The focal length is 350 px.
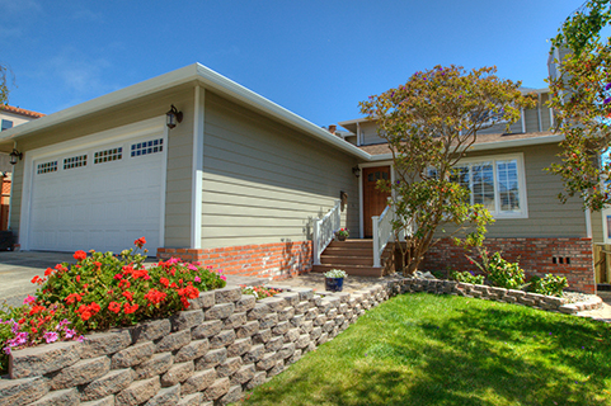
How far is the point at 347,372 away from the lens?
3518 millimetres

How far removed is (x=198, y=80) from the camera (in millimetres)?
5223

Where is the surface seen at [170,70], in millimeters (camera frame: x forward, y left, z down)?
(5062, 1950, -1935)

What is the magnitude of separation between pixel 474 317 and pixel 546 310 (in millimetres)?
2210

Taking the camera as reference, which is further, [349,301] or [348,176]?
[348,176]

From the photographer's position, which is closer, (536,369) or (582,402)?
(582,402)

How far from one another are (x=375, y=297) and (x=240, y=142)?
142 inches

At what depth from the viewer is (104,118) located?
6845 millimetres

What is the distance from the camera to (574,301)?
6.71 meters

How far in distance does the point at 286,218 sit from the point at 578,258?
6888 mm

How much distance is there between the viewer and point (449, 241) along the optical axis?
914 centimetres

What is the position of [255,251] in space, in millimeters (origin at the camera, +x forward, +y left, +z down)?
(6457, 903, 891)

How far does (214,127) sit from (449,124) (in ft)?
15.3

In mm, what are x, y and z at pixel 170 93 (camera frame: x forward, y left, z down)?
(5733, 2205, -1812)

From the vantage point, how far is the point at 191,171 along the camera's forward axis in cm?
538

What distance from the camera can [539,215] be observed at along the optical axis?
8.58 meters

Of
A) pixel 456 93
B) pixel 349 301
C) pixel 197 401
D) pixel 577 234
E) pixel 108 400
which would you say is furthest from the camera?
pixel 577 234

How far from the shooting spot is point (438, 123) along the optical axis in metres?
7.18

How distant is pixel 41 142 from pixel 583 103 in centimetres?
1093

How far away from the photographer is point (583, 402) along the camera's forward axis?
305cm

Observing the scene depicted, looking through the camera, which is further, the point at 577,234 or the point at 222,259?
the point at 577,234

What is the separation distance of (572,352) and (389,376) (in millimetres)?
2491

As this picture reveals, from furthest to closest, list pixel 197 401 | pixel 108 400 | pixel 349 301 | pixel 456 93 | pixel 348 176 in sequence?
pixel 348 176
pixel 456 93
pixel 349 301
pixel 197 401
pixel 108 400
